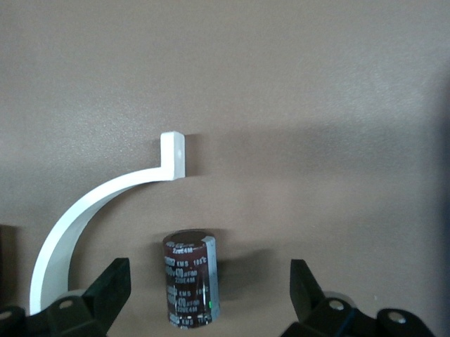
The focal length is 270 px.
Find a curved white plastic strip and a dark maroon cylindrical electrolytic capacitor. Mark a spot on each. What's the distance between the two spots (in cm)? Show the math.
Curved white plastic strip: at (91, 206), depth ≈ 14.2 cm
Dark maroon cylindrical electrolytic capacitor: at (191, 277), depth ≈ 14.0 cm
Offset across the image ≈ 6.4 cm
Depth offset = 14.2 - 14.0 = 0.2 cm
Total distance = sqrt(offset across the image^2 + depth offset^2) = sqrt(6.4^2 + 0.2^2) = 6.4 cm
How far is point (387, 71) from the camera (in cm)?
15.3
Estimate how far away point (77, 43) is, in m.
0.157
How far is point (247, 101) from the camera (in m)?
0.158
